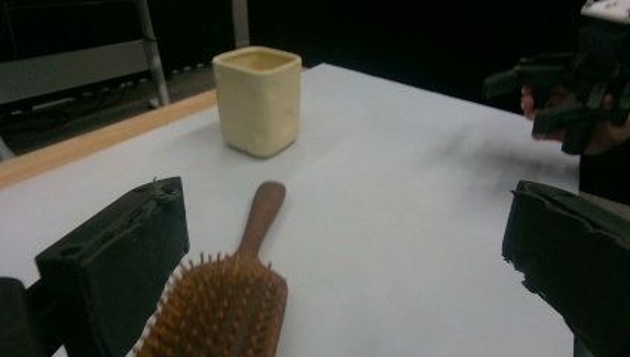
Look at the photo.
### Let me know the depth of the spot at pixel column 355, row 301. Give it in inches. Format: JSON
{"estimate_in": 9.8}

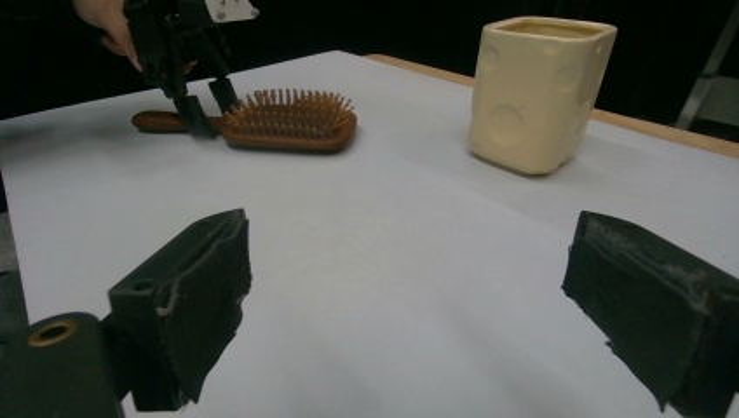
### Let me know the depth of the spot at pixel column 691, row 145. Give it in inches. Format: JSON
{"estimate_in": 14.6}

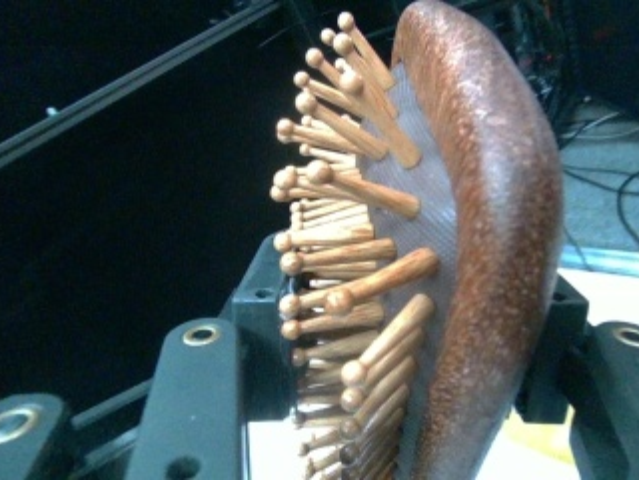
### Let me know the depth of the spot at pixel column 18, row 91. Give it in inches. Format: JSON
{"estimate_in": 38.8}

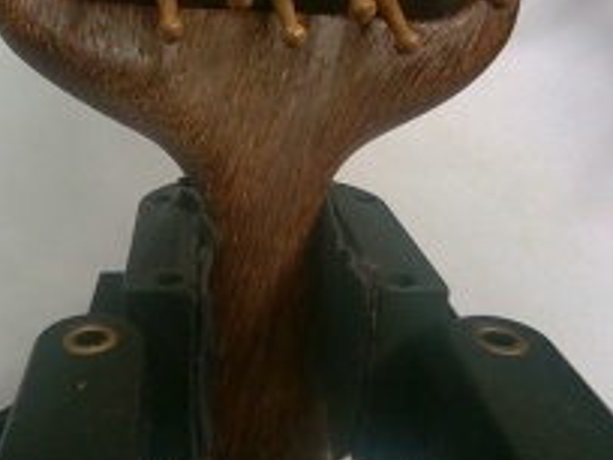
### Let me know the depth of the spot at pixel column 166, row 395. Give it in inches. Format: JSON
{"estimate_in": 2.9}

